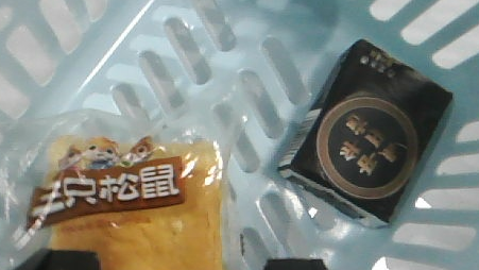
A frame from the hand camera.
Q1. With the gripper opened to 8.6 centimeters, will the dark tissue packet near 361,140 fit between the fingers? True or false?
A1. true

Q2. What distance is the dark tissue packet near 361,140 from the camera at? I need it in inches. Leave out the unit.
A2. 9.6

